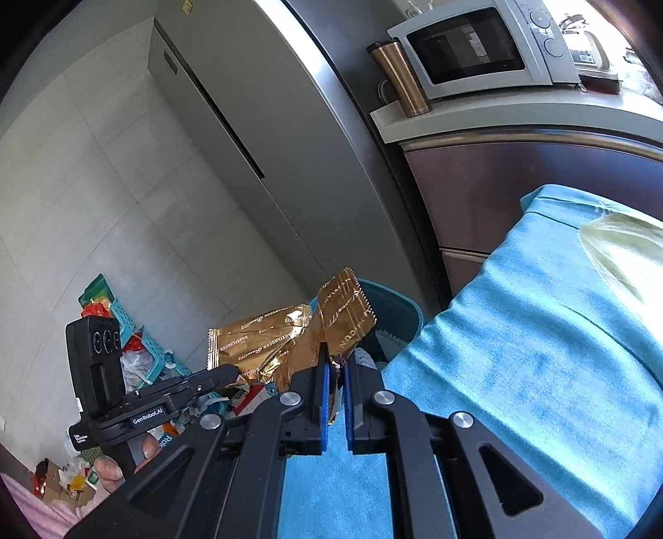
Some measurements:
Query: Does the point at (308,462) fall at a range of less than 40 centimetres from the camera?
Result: yes
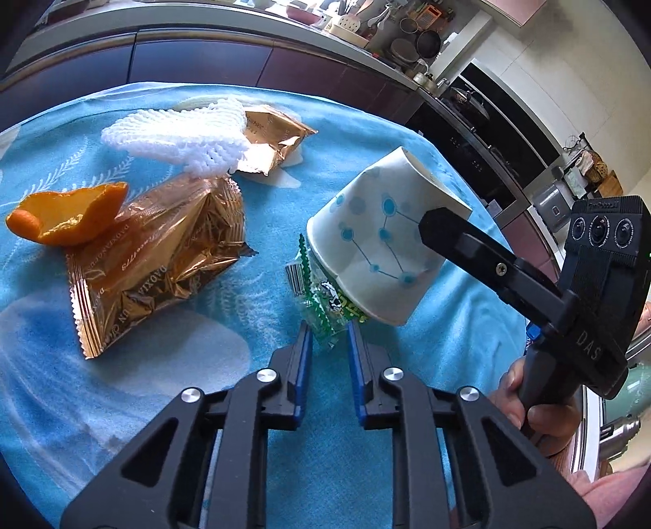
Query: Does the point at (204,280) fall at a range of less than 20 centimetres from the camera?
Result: yes
